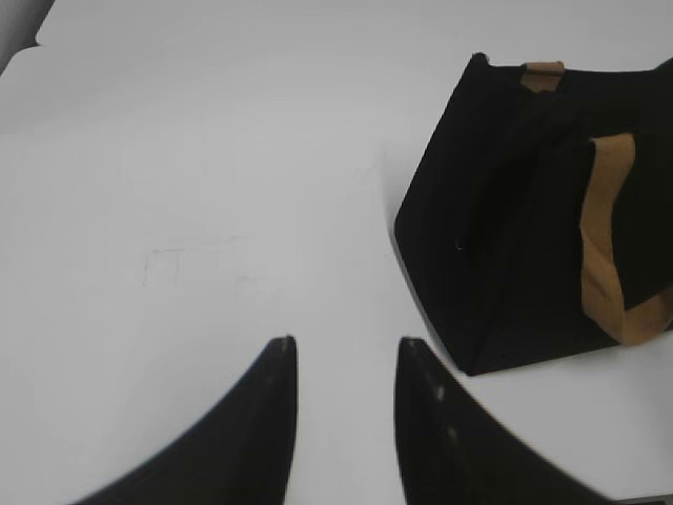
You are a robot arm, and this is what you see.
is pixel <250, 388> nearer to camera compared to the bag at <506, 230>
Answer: Yep.
